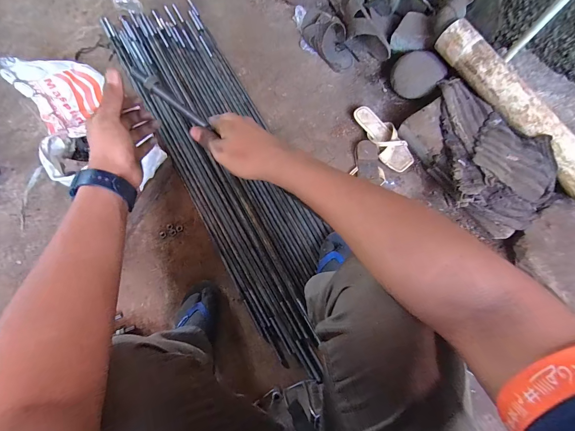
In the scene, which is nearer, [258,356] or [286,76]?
[258,356]

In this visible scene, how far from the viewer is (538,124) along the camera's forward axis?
723 mm

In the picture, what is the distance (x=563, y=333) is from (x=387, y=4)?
1142 millimetres

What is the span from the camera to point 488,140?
0.738 m

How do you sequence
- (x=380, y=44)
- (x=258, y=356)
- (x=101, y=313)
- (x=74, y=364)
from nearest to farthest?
(x=74, y=364) < (x=101, y=313) < (x=258, y=356) < (x=380, y=44)

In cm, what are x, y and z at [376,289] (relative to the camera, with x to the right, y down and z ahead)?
(8.1, 6.8, 24.6)

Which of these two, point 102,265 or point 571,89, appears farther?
point 571,89

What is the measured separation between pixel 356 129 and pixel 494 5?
545mm

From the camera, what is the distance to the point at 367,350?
24.8 cm

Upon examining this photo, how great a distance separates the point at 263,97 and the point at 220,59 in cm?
23.1

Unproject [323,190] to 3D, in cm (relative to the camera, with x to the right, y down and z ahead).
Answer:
(3.5, -2.4, 25.8)

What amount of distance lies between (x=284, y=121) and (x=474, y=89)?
0.582 metres

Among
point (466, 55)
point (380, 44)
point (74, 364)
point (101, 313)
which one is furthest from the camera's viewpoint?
point (380, 44)

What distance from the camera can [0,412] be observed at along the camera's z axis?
179mm

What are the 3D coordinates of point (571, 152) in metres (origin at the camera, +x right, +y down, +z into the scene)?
(0.737, -0.164, 0.696)

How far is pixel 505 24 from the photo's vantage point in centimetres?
82.2

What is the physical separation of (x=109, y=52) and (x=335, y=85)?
2.641 feet

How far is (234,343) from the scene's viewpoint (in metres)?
0.693

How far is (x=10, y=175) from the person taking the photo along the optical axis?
32.46 inches

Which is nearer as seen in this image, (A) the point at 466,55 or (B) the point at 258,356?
(B) the point at 258,356

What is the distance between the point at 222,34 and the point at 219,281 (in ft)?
2.921

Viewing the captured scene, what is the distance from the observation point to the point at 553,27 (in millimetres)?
738

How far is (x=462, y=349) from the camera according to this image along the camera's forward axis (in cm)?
20.4
